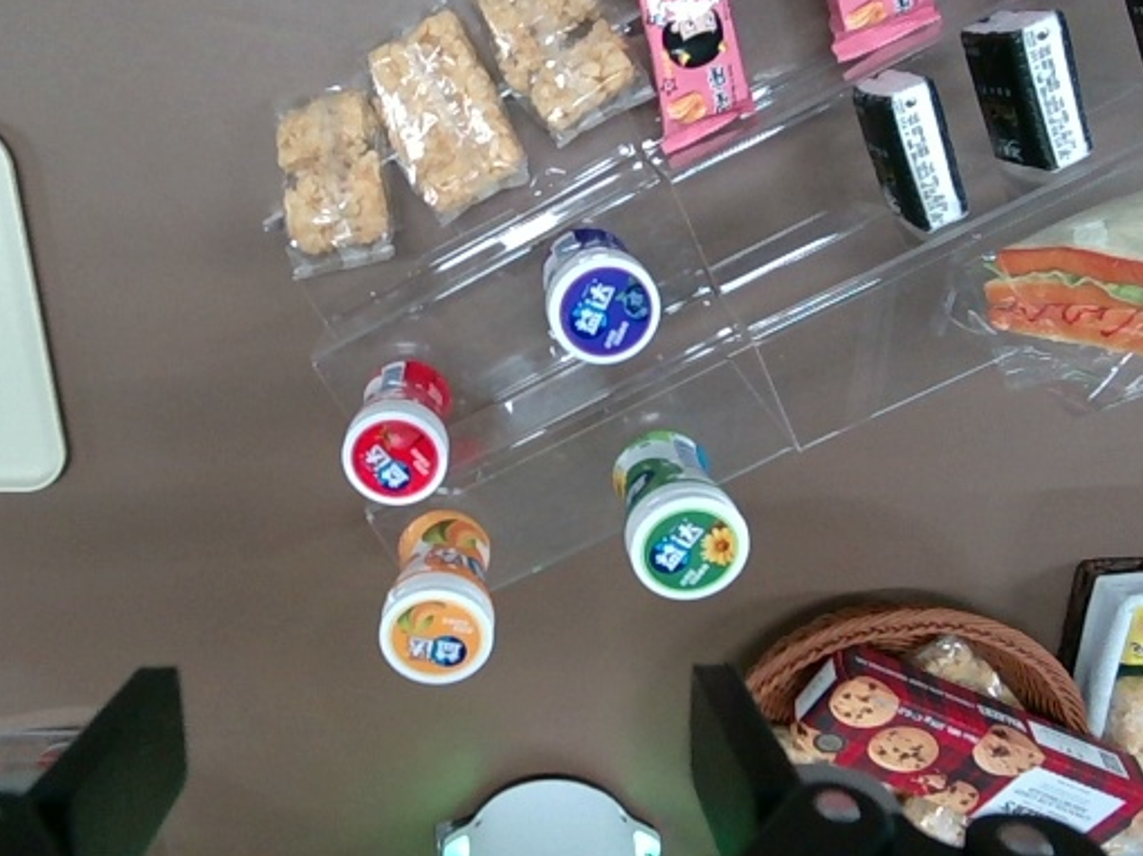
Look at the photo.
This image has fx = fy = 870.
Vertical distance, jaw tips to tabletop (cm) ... 44.9
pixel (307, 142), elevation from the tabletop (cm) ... 3.6
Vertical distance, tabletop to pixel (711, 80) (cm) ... 6.4
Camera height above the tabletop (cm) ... 57.7
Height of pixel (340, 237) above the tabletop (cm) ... 6.1
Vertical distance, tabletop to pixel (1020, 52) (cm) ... 14.2
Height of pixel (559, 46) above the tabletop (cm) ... 4.1
